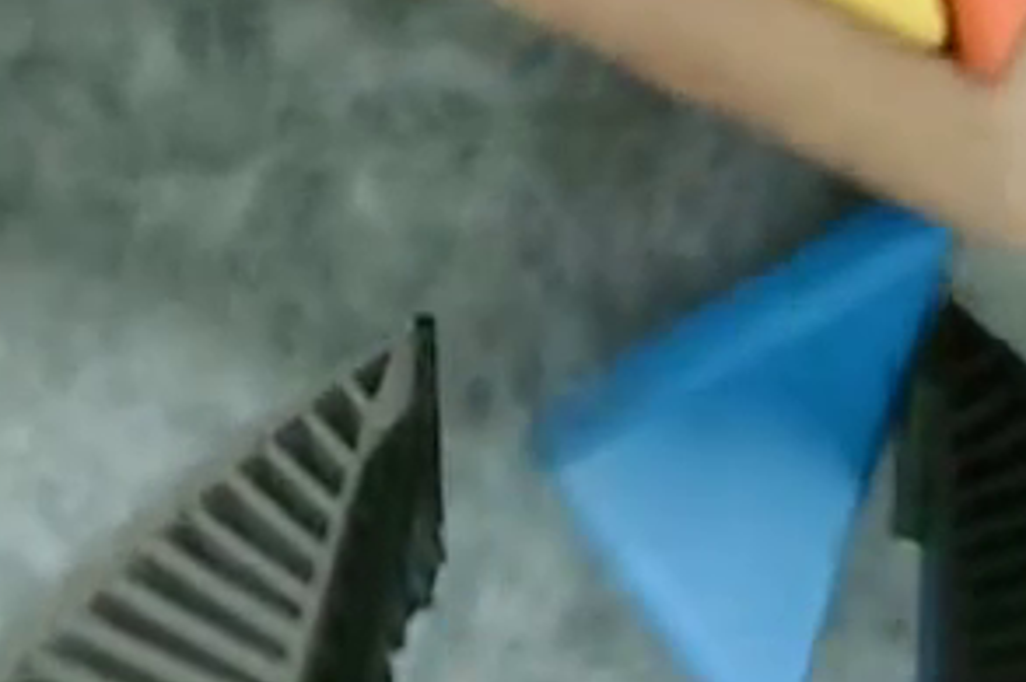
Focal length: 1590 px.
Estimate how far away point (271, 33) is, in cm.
10.9
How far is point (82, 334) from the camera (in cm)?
12.1
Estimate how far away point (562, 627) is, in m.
0.13
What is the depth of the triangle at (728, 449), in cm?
11.5
